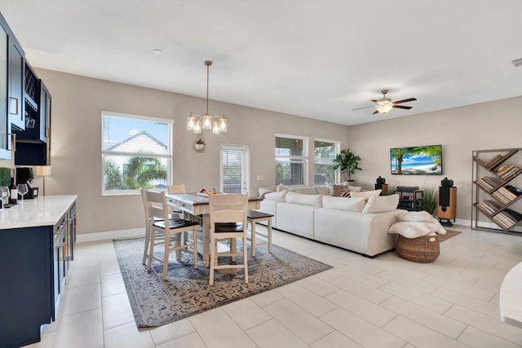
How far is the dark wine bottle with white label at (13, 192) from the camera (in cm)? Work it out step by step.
Edges: (12, 177), (13, 204)
Real span: about 29.4 cm
Apparent span = sqrt((13 - 12)^2 + (204 - 177)^2) = 27 px
Focal length: about 250 px
Depth = focal length * real span / apparent span = 250 * 29.4 / 27 = 272.2 cm
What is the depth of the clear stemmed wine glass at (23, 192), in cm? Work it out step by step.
Edges: (20, 183), (22, 203)
Real span: about 21.6 cm
Apparent span = sqrt((22 - 20)^2 + (203 - 183)^2) = 20 px
Depth = focal length * real span / apparent span = 250 * 21.6 / 20 = 270.0 cm
